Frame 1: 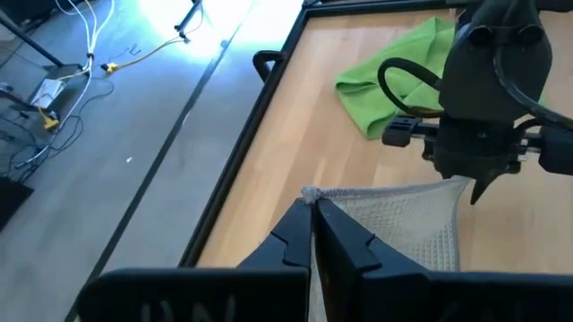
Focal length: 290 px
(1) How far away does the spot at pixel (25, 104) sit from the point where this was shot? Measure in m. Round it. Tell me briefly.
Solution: Depth: 2.5 m.
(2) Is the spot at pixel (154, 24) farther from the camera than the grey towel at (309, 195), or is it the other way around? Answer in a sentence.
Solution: It's the spot at pixel (154, 24).
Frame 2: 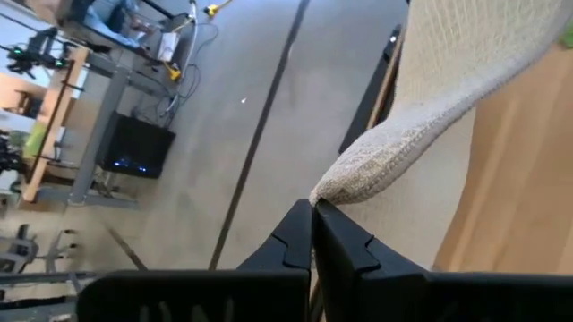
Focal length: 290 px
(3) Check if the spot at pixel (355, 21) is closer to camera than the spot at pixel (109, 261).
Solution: Yes.
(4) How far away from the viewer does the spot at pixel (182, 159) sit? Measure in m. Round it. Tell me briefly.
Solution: Somewhere near 2.5 m.
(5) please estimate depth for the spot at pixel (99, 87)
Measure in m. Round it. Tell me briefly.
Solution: 2.6 m, roughly.
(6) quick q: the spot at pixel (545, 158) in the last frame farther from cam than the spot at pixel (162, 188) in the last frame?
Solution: No.
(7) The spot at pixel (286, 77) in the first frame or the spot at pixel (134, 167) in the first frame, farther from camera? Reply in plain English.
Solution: The spot at pixel (134, 167) in the first frame, I'd say.
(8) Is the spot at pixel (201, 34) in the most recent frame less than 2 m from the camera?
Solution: No.
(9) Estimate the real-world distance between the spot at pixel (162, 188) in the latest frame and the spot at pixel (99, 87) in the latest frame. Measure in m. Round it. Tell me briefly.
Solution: Just about 1.1 m.
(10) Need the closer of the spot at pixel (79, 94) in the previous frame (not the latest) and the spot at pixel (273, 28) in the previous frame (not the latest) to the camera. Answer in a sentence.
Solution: The spot at pixel (273, 28) in the previous frame (not the latest) is closer to the camera.
